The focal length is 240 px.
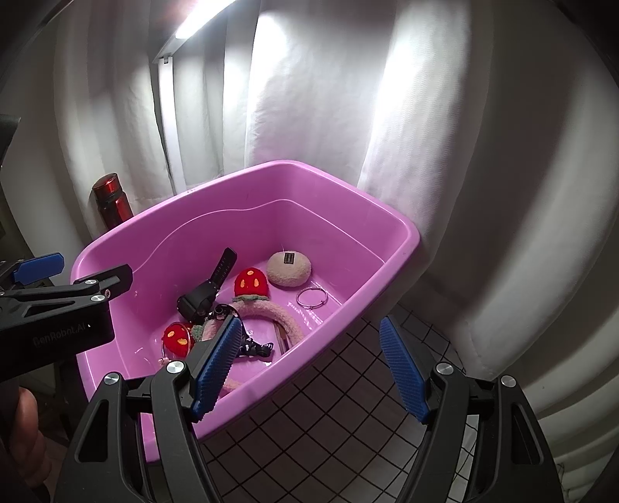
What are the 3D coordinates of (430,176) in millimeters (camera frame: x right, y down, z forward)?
(118, -86, 204)

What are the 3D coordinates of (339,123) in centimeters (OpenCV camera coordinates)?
(4.3, -21.0, 31.2)

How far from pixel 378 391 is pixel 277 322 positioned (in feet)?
0.59

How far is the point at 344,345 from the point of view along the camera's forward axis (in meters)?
0.34

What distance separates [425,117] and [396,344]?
20.2cm

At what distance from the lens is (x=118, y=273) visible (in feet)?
0.39

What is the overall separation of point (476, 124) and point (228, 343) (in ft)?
0.83

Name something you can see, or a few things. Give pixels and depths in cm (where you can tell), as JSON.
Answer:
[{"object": "red bottle", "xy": [112, 201], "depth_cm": 33.1}, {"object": "pink plastic tub", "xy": [402, 232], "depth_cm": 25.3}, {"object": "fuzzy pink headband", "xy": [278, 313], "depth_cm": 33.8}, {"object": "silver ring bangle", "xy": [312, 298]}, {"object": "beige pouf", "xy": [289, 269], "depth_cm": 39.1}, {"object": "black watch", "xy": [205, 294], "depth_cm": 31.6}]

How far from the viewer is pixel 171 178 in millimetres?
448

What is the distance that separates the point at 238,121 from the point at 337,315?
454 mm

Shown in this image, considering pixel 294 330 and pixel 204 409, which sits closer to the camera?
pixel 204 409

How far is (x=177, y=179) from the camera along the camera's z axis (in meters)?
0.45

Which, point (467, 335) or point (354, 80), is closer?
point (354, 80)

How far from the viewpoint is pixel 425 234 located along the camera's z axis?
0.25 m

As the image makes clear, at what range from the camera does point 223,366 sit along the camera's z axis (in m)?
0.09

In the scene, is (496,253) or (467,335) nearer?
(496,253)

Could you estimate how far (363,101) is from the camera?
27.6 cm

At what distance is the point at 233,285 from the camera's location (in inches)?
15.60
